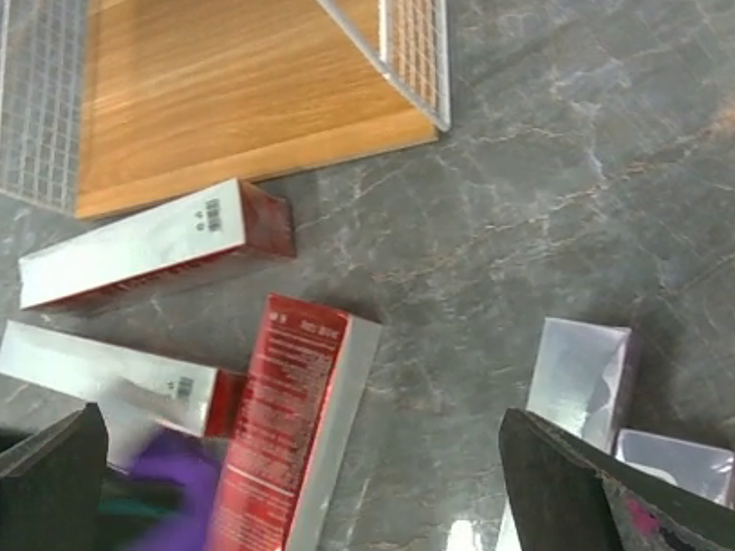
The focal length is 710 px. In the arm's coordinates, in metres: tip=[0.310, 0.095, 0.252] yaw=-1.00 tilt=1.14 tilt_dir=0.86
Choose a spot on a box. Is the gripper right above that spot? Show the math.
Box: at (316, 351)
Where the gripper would land: (562, 442)
Error right in the image ~ -0.115 m
Error up in the image ~ 0.050 m
Image right, in the arm's axes = (cos(yaw), sin(yaw)) = (cos(-1.00), sin(-1.00)) = (0.540, -0.841)
Image up, in the arm's axes = (-sin(yaw), cos(yaw)) = (0.841, 0.540)
Move = error right * image right + error up * image up = -0.115 * (0.540, -0.841) + 0.050 * (0.841, 0.540) = (-0.020, 0.124) m
Target = tip + move = (0.310, 0.095) + (-0.020, 0.124) = (0.290, 0.219) m
Distance to move = sqrt((-0.020)**2 + 0.124**2) = 0.126 m
Lined up (within 0.02 m)? 0.126 >= 0.02, so no
